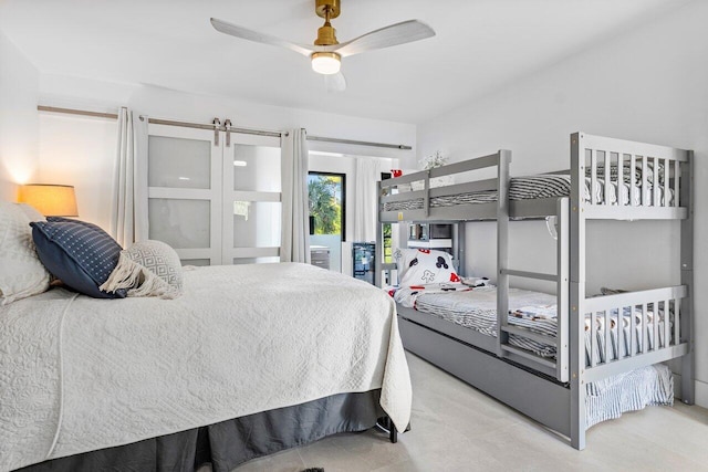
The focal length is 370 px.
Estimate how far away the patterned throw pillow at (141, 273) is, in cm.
160.3
